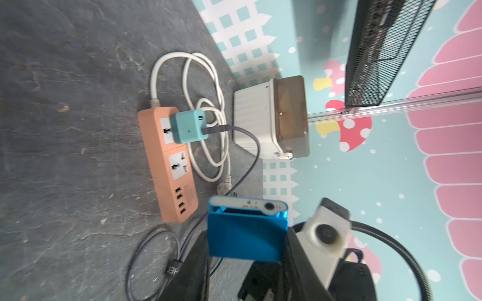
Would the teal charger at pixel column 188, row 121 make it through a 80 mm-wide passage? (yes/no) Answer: yes
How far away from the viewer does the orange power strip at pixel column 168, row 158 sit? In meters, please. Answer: 0.232 m
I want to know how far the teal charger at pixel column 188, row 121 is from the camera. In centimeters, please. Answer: 22.9 cm
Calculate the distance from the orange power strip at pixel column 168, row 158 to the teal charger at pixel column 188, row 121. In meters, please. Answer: 0.055 m
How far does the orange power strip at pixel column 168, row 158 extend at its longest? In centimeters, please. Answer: 15.4 cm
